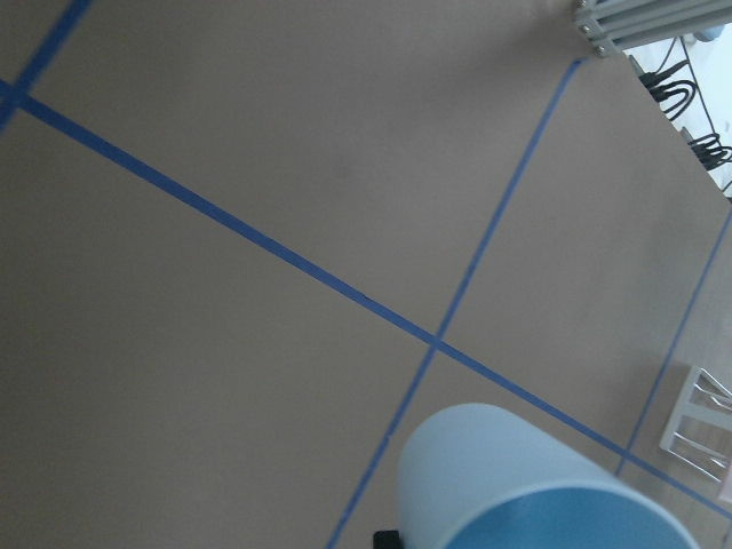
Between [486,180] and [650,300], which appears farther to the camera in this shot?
[650,300]

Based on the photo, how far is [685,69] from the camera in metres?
0.919

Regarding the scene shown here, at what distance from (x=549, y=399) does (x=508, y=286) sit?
0.183 metres

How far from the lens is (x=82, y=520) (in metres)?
0.391

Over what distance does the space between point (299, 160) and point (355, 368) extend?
0.200 metres

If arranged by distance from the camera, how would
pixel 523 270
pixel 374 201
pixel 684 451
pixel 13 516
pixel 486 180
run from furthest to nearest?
pixel 684 451 > pixel 523 270 > pixel 486 180 > pixel 374 201 > pixel 13 516

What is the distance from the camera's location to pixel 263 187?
0.428m

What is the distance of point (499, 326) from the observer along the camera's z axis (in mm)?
609

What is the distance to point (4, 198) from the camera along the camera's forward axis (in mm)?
334

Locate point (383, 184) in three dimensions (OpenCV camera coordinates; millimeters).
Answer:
(16, -86, 490)

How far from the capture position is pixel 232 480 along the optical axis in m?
0.453

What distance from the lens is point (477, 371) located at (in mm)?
602

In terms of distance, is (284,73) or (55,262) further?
(284,73)

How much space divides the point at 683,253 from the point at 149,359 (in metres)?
0.776

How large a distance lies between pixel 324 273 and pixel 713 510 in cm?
104.6

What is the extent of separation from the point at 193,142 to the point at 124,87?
0.057 metres

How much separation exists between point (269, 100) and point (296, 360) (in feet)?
0.721

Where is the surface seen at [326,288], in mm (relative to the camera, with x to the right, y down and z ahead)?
(-36, 10, 475)

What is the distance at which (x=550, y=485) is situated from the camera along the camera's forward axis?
5.27 inches

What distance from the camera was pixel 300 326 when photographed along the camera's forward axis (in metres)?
0.466

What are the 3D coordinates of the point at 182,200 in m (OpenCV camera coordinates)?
(-0.137, -0.057, 0.394)

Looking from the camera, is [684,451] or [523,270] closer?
[523,270]

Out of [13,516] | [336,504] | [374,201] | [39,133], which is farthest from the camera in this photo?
[336,504]
